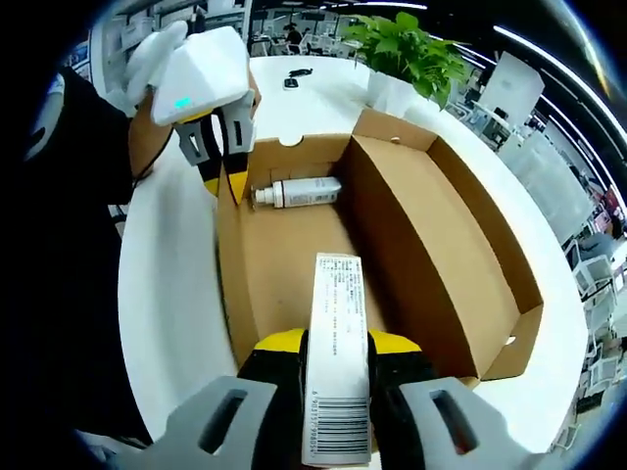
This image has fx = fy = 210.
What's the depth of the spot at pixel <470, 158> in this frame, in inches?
That's 19.9in.
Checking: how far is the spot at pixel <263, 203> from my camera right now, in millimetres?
251mm or so.
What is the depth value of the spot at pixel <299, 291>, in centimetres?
It's 21.5cm away.
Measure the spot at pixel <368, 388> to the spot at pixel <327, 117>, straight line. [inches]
Around 20.6in, point to point.
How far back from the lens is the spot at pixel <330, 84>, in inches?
24.4in or so.
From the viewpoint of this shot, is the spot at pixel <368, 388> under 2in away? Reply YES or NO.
NO
